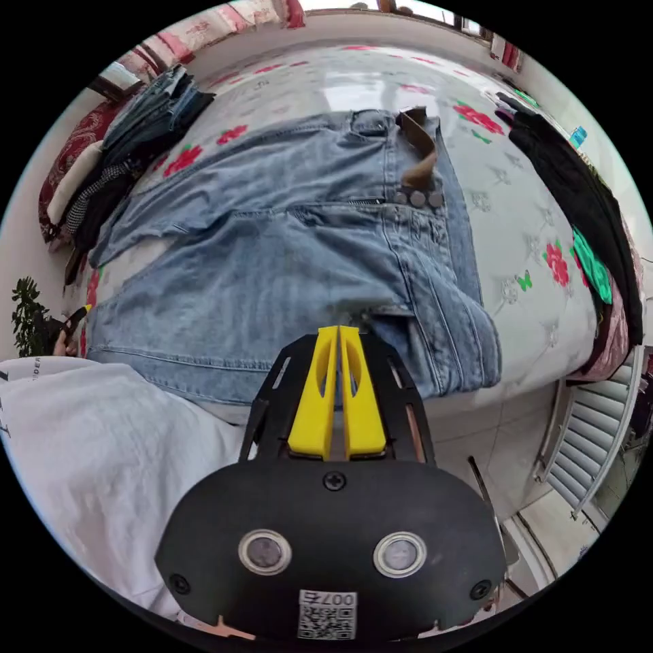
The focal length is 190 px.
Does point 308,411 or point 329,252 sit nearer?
point 308,411

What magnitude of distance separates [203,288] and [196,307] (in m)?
0.03

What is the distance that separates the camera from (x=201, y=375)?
24.5 cm

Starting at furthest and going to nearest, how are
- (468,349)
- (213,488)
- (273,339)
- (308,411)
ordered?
1. (273,339)
2. (468,349)
3. (308,411)
4. (213,488)

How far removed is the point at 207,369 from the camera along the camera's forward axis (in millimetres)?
244

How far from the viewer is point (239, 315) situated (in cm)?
23.6

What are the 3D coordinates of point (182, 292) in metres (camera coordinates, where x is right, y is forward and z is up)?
(-0.243, 0.259, 0.069)

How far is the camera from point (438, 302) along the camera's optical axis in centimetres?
17.9

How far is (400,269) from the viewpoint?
0.20 metres

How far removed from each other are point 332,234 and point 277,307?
11.3cm

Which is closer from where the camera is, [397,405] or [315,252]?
[397,405]

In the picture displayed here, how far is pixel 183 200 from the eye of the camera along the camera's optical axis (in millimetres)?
261

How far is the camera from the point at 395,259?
0.20 metres

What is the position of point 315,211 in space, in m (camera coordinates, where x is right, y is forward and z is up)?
(-0.019, 0.224, 0.161)

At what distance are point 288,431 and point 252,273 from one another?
0.743 feet

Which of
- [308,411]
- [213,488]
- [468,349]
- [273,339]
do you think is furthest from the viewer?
[273,339]

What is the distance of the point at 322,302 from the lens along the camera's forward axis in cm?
21.2

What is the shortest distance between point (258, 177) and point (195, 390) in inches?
13.80

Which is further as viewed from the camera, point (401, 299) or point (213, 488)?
point (401, 299)

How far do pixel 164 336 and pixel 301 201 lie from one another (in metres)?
0.32

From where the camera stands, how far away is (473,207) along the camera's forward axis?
0.21 metres

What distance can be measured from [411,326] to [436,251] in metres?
0.11

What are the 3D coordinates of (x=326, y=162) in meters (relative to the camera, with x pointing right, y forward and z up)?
(-0.004, 0.220, 0.256)
